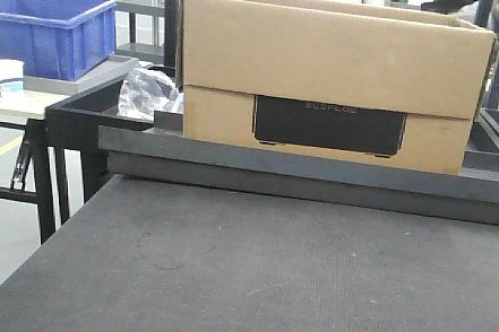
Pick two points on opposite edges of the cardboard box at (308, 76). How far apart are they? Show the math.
True size: about 44.7 cm
Edges: (184, 60), (479, 98)
Apparent size = sqrt((479 - 184)^2 + (98 - 60)^2) = 297 px
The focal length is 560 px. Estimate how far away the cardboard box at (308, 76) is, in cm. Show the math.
Depth = focal length * true size / apparent size = 560 * 44.7 / 297 = 84.3 cm
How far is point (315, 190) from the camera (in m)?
0.907
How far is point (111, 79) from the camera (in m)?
1.585
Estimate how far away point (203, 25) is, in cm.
81.9
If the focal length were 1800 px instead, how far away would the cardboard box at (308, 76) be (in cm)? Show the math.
Depth = focal length * true size / apparent size = 1800 * 44.7 / 297 = 270.9 cm
